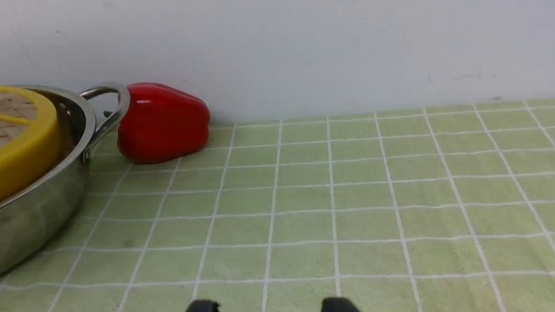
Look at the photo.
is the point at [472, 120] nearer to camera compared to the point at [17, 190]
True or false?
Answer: false
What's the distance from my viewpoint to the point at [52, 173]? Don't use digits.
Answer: thirty-eight centimetres
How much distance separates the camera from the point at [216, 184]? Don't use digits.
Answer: fifty centimetres
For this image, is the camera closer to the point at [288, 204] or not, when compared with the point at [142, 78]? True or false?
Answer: true
